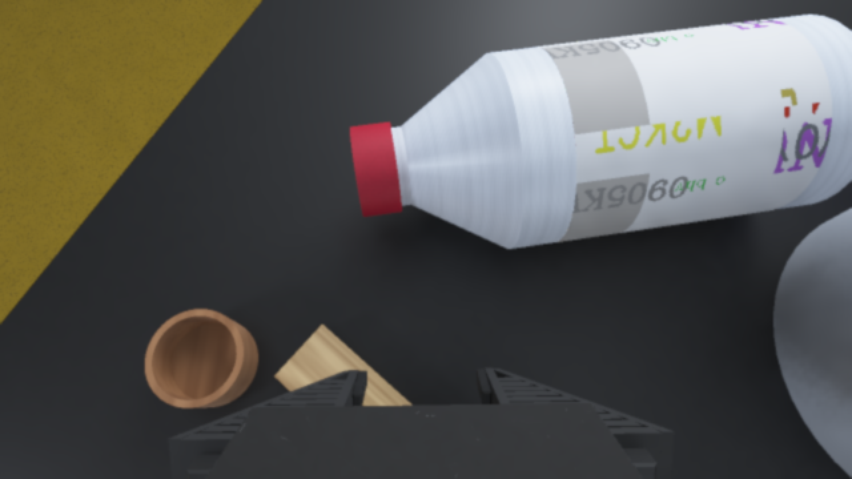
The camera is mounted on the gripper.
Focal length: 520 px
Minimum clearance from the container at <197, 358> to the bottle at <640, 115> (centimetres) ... 5.5 cm
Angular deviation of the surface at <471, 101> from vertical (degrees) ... 55°
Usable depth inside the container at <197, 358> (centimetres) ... 1.4 cm
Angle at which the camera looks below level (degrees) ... 72°
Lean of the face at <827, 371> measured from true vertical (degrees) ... 2°
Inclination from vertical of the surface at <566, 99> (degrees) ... 86°
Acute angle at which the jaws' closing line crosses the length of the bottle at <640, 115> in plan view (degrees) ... 8°
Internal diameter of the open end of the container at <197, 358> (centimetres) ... 2.7 cm
